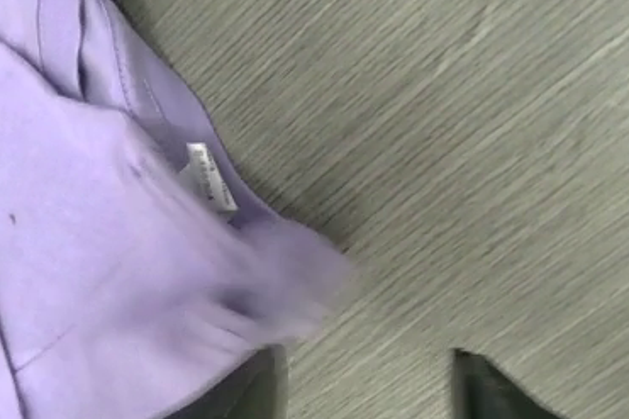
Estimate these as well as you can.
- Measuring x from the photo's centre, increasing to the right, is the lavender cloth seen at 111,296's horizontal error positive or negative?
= negative
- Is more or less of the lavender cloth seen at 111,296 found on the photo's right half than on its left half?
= less
